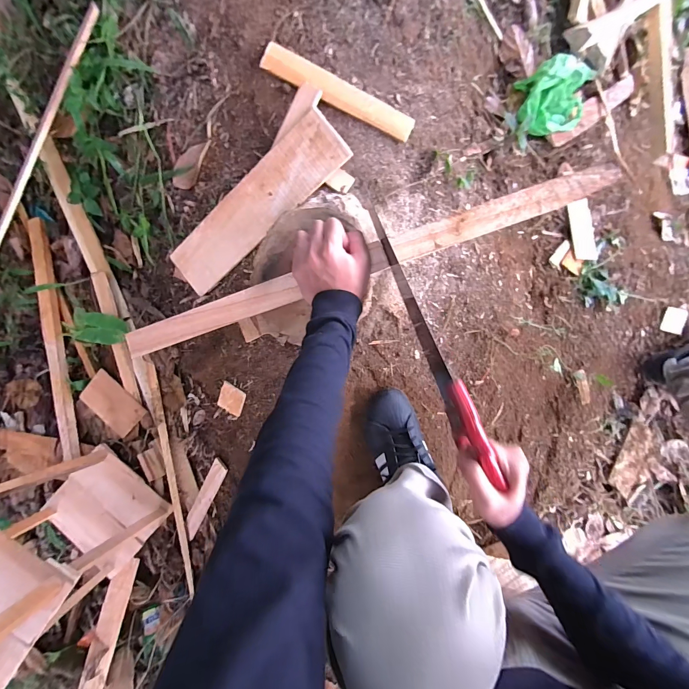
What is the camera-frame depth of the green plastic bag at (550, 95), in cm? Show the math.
Opposite edges: (555, 54), (555, 133)
Actual size across the view ≈ 17.1 cm
Size in pixels = 133 - 54 = 79 px
Focal length ≈ 340 px
Depth = focal length * actual size / size in pixels = 340 * 17.1 / 79 = 73.6 cm
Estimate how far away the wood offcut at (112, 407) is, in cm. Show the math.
Opposite edges: (89, 381), (136, 426)
Actual size across the view ≈ 16.2 cm
Size in pixels = sqrt((136 - 89)^2 + (426 - 381)^2) = 65 px
Depth = focal length * actual size / size in pixels = 340 * 16.2 / 65 = 84.7 cm
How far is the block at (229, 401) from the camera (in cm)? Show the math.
Opposite edges: (219, 393), (243, 407)
Actual size across the view ≈ 5.8 cm
Size in pixels = sqrt((243 - 219)^2 + (407 - 393)^2) = 28 px
Depth = focal length * actual size / size in pixels = 340 * 5.8 / 28 = 70.4 cm
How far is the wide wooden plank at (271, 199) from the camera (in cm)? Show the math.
Opposite edges: (184, 279), (334, 129)
Actual size across the view ≈ 39.9 cm
Size in pixels = sqrt((334 - 184)^2 + (279 - 129)^2) = 212 px
Depth = focal length * actual size / size in pixels = 340 * 39.9 / 212 = 64.0 cm
